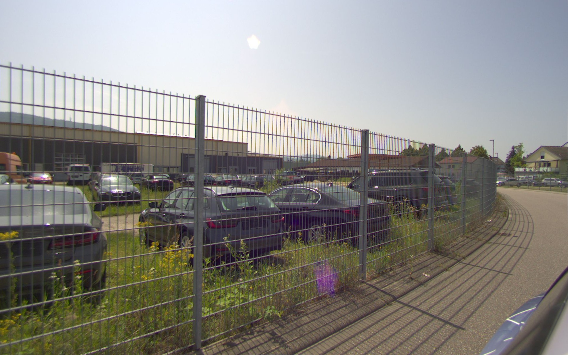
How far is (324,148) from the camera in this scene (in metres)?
3.52

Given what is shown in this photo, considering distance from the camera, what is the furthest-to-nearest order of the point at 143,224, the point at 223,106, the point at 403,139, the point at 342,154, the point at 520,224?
the point at 520,224 > the point at 143,224 > the point at 403,139 > the point at 342,154 > the point at 223,106

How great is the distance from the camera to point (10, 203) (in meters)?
1.84

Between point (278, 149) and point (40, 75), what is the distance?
197 centimetres

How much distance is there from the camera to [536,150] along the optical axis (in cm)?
7612

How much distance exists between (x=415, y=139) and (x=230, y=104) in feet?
12.4

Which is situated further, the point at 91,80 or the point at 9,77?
the point at 91,80

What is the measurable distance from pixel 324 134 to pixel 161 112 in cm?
191

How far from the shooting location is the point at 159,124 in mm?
2323

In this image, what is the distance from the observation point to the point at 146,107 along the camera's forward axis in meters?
2.22

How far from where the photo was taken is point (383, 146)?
438 centimetres

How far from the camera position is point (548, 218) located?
10.7 meters

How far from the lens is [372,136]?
167 inches

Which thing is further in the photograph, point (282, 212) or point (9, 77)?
point (282, 212)

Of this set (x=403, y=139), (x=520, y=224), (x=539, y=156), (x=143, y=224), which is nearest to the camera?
(x=403, y=139)

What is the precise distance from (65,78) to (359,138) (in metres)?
3.24

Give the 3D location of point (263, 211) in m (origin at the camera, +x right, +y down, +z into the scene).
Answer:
(-0.29, 0.65, 5.19)

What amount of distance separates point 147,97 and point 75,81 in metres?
0.45

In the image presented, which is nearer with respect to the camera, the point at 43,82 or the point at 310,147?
the point at 43,82

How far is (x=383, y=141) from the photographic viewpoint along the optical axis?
14.7 feet

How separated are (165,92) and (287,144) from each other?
51.4 inches

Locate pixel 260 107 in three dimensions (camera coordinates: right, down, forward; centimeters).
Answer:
(-19, -62, 286)

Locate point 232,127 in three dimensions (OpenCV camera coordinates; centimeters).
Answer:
(-44, -41, 270)
